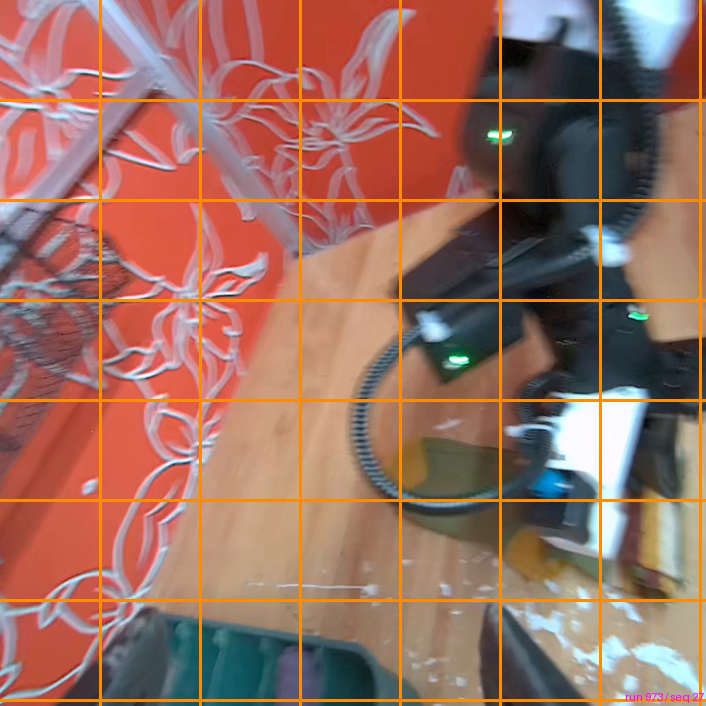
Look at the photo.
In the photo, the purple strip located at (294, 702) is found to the left of the gripper.
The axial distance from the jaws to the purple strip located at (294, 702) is 14 cm.
